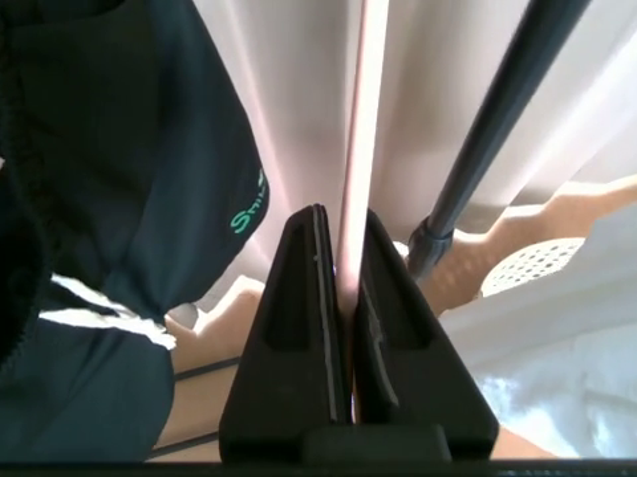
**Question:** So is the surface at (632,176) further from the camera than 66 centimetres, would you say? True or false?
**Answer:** True.

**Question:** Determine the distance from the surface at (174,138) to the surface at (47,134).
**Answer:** Approx. 11.9 centimetres.

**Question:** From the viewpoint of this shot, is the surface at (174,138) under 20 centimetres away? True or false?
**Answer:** False.

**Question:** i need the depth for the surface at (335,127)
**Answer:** Approx. 63.2 centimetres.

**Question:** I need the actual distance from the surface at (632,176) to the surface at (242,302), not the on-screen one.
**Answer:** Approx. 118.7 centimetres.

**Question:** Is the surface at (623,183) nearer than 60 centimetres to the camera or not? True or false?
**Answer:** False.

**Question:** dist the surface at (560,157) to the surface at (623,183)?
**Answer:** Approx. 47.8 centimetres.

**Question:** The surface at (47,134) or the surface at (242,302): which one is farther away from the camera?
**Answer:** The surface at (242,302).

